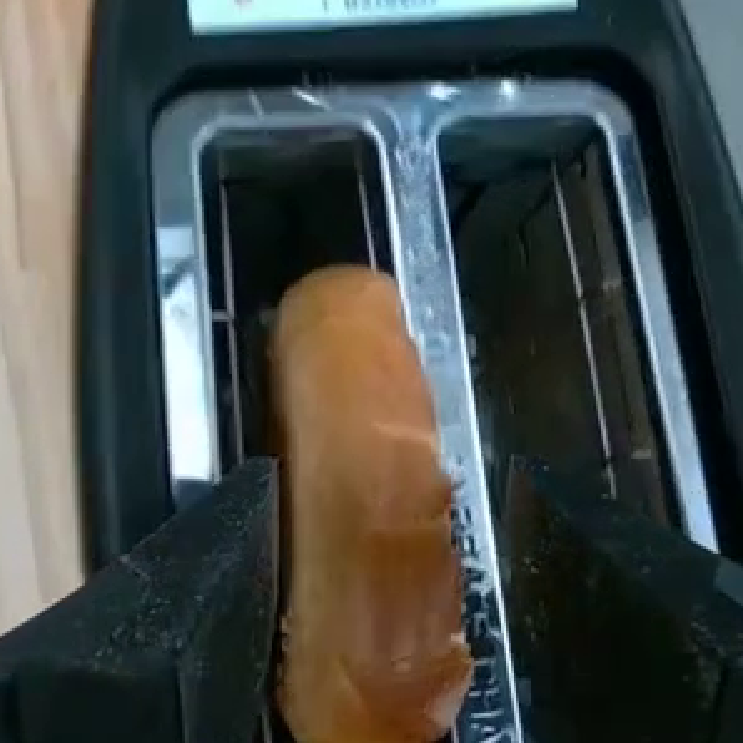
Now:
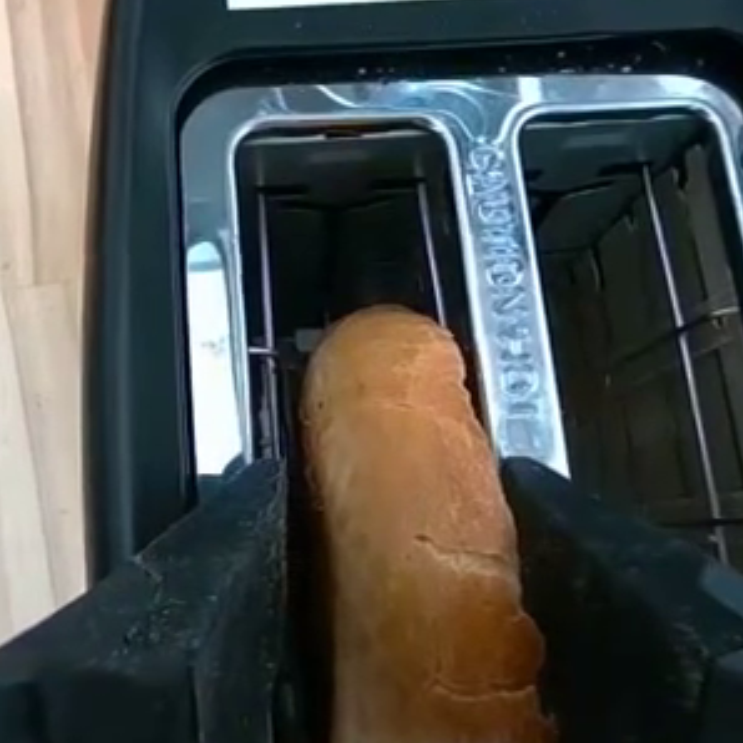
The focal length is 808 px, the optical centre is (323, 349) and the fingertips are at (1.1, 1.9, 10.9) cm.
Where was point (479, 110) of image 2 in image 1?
[405, 117]
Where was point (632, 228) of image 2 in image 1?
[549, 211]
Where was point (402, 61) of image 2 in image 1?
[339, 74]
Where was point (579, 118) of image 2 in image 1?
[490, 123]
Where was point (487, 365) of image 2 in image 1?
[409, 328]
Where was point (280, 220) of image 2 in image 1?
[240, 206]
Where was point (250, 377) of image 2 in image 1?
[214, 343]
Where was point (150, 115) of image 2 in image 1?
[127, 124]
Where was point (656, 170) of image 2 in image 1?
[564, 164]
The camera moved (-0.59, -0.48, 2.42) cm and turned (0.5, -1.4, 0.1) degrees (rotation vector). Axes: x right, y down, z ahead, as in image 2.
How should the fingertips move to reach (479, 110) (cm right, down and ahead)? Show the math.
In image 1: (405, 117)
Lens distortion: small
Without the rotation = (405, 117) rotated by (-0.5, 1.4, -0.1) degrees = (424, 124)
Parallax in x = 424 − 479 = -55 px
Pixels from centre = 424 − 323 = 101 px
Depth = (focal length × move right − pixels from centre × move ahead) / parallax = (808 × (-0.59) − 101 × 2.42) / (-55) = (-476.72 − 244.42) / (-55) = -721.14 / (-55) = 13.1 cm
Right of the camera = (x − centre x) × depth / focal length = (479 − 323) × 13.1 / 808 = 2.5 cm
Down from the camera = (y − centre y) × depth / focal length = (110 − 349) × 13.1 / 808 = -3.9 cm
Offset = (right, down, depth) − fingertips = (2.5, -3.9, 13.1) − (1.1, 1.9, 10.9) = (1.4, -5.8, 2.2) cm
Would the fingertips close on that exact spot? no
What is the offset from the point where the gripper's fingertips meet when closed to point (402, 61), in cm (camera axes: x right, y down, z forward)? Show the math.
In image 1: (339, 74)
Lens distortion: small
Without the rotation = (339, 74) rotated by (-0.5, 1.4, -0.1) degrees = (358, 82)
Parallax in x = 358 − 402 = -44 px
Pixels from centre = 358 − 323 = 35 px
Depth = (focal length × move right − pixels from centre × move ahead) / parallax = (808 × (-0.59) − 35 × 2.42) / (-44) = (-476.72 − 84.7) / (-44) = -561.42 / (-44) = 12.8 cm
Right of the camera = (x − centre x) × depth / focal length = (402 − 323) × 12.8 / 808 = 1.3 cm
Down from the camera = (y − centre y) × depth / focal length = (61 − 349) × 12.8 / 808 = -4.6 cm
Offset = (right, down, depth) − fingertips = (1.3, -4.6, 12.8) − (1.1, 1.9, 10.9) = (0.2, -6.5, 1.9) cm
Would the fingertips close on that exact spot? no
